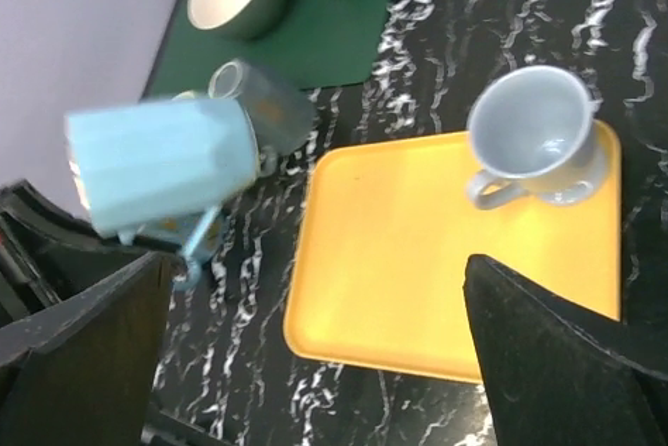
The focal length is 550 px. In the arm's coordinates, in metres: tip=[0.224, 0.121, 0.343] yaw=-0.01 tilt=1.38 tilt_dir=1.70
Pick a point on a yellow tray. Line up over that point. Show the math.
Yellow tray: pixel (391, 225)
Going straight down, the gripper lands at: (601, 390)
Offset right in the image ≈ -0.156 m
Offset up in the image ≈ 0.165 m
Image right, in the arm's axes = (cos(yaw), sin(yaw)) = (cos(-0.01), sin(-0.01)) = (1.000, -0.010)
Image up, in the arm's axes = (-sin(yaw), cos(yaw)) = (0.010, 1.000)
Move = offset right · image right + offset up · image up = -0.156 · (1.000, -0.010) + 0.165 · (0.010, 1.000) = (-0.154, 0.167) m
Target = tip + move = (0.224, 0.121) + (-0.154, 0.167) = (0.070, 0.288) m
Length of the move = √((-0.154)² + 0.167²) = 0.227 m
Lined up to begin with (within 0.02 m)? 0.227 ≥ 0.02, so no
